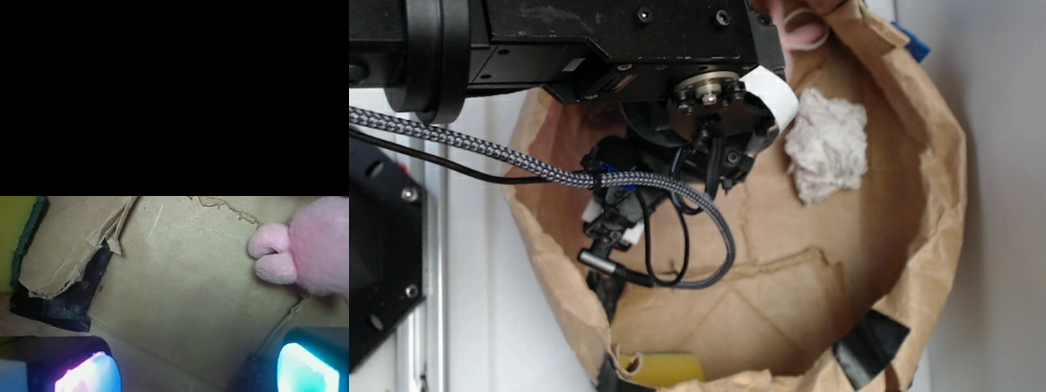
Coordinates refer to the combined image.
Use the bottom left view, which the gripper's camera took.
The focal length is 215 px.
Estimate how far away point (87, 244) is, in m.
0.114
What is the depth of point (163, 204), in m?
0.116
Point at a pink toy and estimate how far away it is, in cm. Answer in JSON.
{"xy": [338, 248], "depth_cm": 7.7}
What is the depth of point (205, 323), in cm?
12.1
